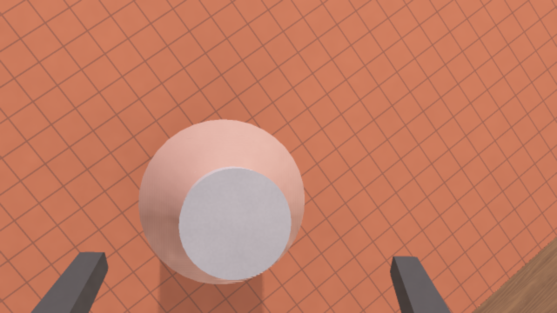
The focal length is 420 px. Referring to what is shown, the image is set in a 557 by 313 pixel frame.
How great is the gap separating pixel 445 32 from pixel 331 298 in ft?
0.68

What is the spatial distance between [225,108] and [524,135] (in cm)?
22.6

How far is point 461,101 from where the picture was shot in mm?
312

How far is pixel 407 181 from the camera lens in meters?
0.30

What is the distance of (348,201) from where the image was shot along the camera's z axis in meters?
0.30

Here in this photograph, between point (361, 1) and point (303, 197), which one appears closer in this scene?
point (303, 197)

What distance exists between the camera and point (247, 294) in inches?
11.18

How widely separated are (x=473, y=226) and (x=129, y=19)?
0.28m

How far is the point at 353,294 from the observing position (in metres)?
0.30

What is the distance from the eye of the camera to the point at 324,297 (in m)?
0.29

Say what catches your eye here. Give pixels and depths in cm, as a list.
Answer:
- bottle (223,203): 11.3 cm

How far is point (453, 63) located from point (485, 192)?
0.10m

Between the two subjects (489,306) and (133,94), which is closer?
(133,94)

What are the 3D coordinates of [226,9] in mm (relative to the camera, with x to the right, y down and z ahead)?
(-34, -97, 280)

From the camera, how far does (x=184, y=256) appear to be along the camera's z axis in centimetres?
14.4

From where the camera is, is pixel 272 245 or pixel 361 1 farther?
pixel 361 1

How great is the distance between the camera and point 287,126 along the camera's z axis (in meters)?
0.29

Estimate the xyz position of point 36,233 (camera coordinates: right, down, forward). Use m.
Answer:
(-0.148, 0.047, 0.259)
